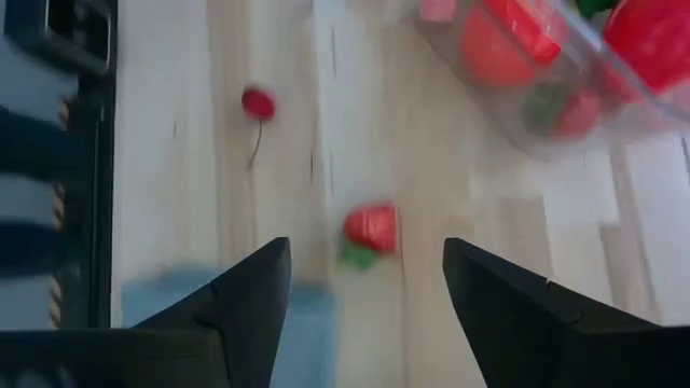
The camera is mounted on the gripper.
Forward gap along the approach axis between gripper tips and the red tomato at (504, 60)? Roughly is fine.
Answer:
10 centimeters
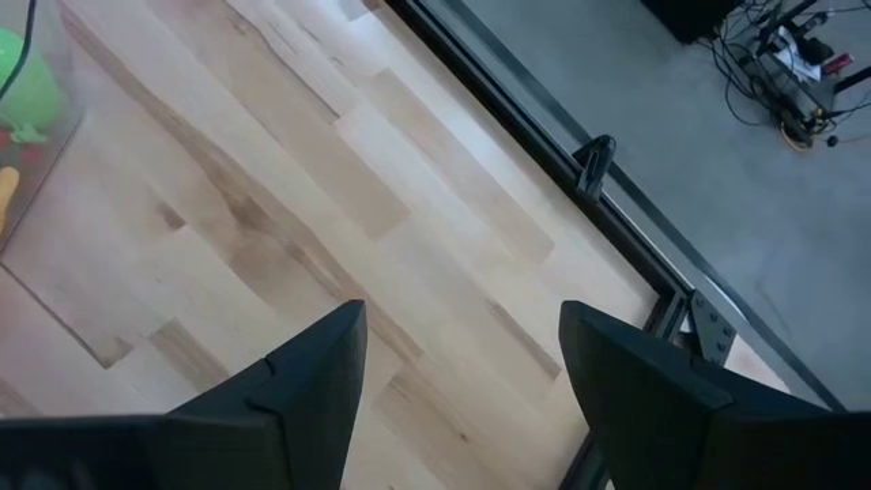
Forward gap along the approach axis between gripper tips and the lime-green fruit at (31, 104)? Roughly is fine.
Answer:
16 centimeters
